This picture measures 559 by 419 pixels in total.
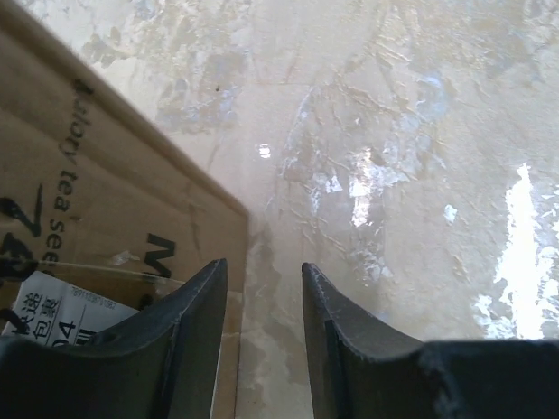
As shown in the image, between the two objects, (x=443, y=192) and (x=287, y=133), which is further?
(x=287, y=133)

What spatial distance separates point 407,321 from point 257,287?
91 mm

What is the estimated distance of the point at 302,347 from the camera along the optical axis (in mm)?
203

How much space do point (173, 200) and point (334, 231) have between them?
10.1cm

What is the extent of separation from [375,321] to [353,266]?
0.120 metres

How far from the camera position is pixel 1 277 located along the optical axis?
83 millimetres

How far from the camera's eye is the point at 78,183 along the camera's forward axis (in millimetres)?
105

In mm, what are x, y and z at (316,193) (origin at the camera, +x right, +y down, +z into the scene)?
(24, -10, 226)

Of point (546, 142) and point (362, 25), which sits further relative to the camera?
point (362, 25)

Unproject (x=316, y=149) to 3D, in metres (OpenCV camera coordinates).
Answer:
(0.025, -0.040, 0.234)

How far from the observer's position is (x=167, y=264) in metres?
0.146

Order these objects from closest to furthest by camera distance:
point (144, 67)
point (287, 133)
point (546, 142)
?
point (546, 142)
point (287, 133)
point (144, 67)

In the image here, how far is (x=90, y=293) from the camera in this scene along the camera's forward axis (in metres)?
0.106

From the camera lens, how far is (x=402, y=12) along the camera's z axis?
23.7 cm

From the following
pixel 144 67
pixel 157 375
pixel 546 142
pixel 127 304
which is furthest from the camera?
pixel 144 67

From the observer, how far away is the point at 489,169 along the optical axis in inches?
7.52

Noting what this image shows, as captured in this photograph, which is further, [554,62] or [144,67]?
[144,67]

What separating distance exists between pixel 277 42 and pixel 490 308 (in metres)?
0.230

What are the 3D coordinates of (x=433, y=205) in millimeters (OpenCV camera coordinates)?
(87, -2, 197)

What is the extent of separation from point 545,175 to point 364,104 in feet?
0.359

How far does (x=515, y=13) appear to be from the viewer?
0.684ft

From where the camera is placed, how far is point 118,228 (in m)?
0.120

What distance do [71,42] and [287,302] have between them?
369 millimetres
